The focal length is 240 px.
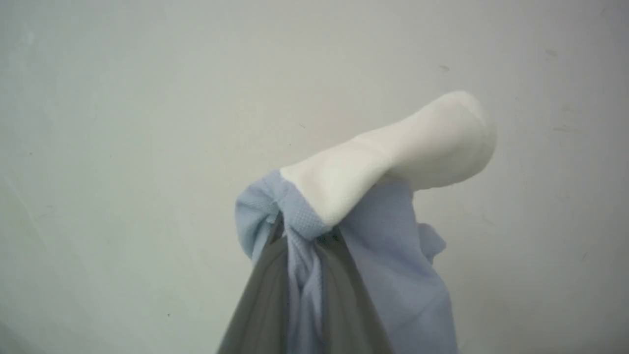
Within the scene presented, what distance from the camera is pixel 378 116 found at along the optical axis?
1.026 ft

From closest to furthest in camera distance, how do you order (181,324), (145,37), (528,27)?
1. (528,27)
2. (145,37)
3. (181,324)

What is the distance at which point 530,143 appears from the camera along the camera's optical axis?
301mm

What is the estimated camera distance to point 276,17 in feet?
0.96

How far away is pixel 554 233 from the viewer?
330 mm

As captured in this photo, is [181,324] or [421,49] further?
[181,324]

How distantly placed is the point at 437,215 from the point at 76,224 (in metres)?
0.66

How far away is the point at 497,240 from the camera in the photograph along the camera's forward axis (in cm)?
35.0

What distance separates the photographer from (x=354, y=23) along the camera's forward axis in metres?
0.28

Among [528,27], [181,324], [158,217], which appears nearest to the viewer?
[528,27]

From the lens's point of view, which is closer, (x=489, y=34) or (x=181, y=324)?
(x=489, y=34)

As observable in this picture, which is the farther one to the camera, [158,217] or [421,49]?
[158,217]

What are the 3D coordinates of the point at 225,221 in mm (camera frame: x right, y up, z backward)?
(-146, -55, -397)

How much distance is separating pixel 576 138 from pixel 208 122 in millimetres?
491

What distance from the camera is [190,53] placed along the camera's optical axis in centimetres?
32.2

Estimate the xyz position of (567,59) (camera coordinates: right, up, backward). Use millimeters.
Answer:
(293, 150, -261)

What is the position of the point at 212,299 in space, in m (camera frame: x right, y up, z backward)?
(-0.195, -0.212, -0.454)

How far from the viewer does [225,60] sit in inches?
12.54

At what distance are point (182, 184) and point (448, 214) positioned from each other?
415 mm

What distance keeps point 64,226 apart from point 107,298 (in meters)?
0.18

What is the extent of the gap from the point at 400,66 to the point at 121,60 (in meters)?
0.39

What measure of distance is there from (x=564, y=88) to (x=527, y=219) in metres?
0.17

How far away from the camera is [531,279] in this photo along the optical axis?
1.173 feet
